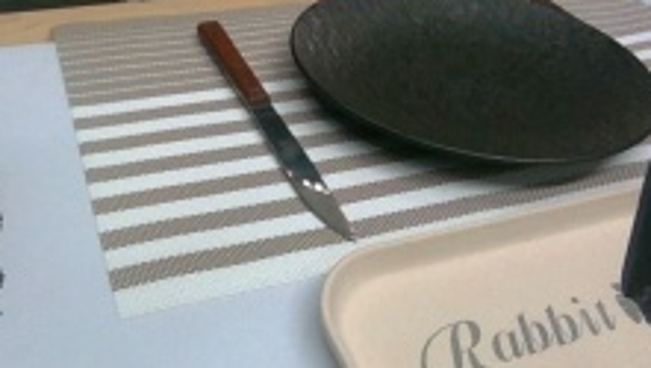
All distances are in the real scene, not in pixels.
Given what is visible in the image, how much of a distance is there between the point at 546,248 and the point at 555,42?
0.621 feet

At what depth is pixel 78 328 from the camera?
0.229m

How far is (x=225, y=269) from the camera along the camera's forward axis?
0.853ft

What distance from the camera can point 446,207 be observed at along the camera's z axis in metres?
0.308

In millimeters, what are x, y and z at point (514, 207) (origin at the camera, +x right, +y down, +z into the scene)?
(87, 11, 314)

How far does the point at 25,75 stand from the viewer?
0.356 metres

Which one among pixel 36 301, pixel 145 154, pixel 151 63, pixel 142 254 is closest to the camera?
pixel 36 301

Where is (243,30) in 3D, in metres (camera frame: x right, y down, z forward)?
(-0.057, -0.105, 0.430)

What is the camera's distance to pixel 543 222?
29.5 centimetres

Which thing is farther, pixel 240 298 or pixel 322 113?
pixel 322 113

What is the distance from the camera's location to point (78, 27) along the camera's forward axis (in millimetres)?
411

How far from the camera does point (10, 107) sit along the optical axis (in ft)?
1.076

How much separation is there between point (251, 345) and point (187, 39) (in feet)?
0.794

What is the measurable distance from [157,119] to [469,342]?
0.631 feet

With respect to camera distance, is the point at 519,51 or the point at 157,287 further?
the point at 519,51

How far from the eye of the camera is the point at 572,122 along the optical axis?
0.360m

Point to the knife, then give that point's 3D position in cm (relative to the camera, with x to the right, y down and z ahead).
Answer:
[275, 125], at (-2.7, -3.1, 33.7)

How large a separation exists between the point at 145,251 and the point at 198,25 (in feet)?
0.655
